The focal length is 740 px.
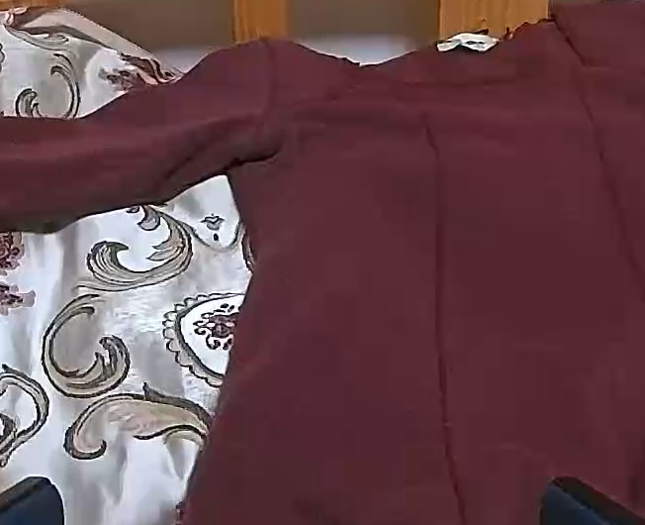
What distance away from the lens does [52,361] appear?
13.58 inches

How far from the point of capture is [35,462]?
0.288 meters

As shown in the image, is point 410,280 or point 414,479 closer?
point 414,479

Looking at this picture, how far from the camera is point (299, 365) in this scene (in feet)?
1.085

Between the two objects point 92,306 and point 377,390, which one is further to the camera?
point 92,306

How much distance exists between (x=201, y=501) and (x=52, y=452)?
77mm

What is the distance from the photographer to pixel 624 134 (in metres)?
0.488

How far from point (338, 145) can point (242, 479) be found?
27.2cm

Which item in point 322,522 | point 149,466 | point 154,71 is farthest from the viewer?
point 154,71

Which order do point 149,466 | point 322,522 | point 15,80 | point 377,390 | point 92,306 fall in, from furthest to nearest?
1. point 15,80
2. point 92,306
3. point 377,390
4. point 149,466
5. point 322,522

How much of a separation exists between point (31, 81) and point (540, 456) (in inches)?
16.75

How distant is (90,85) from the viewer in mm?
534

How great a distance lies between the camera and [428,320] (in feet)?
1.197

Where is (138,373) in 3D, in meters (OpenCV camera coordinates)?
(-0.086, 0.051, 0.336)

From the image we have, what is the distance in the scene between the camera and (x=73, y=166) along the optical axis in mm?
436

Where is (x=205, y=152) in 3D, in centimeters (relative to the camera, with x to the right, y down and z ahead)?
(-7.7, -7.3, 48.5)

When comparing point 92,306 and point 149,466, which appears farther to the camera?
point 92,306

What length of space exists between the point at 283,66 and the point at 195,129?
0.127 metres

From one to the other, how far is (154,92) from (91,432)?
0.311m

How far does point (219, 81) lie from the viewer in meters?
0.560

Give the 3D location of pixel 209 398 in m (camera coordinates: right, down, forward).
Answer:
(-0.050, 0.060, 0.325)

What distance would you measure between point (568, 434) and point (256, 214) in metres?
0.231

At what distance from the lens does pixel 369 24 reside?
671 mm
